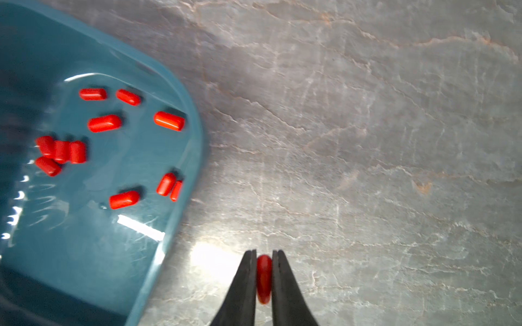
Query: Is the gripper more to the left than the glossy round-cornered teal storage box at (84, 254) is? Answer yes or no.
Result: No
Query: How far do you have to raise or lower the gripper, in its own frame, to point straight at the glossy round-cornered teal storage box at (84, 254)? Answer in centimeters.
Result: Down by 6.0 cm
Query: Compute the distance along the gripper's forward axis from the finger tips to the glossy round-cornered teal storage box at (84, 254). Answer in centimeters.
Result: 5.0 cm
